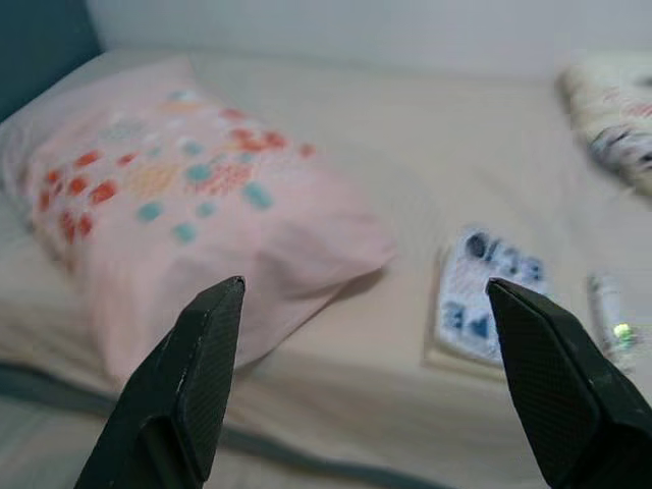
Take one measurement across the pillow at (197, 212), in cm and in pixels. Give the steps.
True size ~ 32.1 cm
Edges: (84, 295), (293, 143)
Size in the image = sqrt((293 - 84)**2 + (295 - 143)**2) = 258 px
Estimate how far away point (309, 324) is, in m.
0.53
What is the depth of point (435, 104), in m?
0.94
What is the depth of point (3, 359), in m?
0.68
